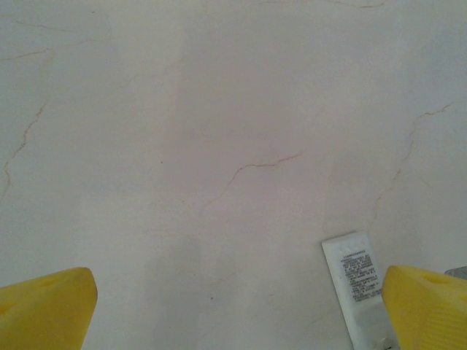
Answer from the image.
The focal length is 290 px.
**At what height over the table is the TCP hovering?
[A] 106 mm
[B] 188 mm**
[B]

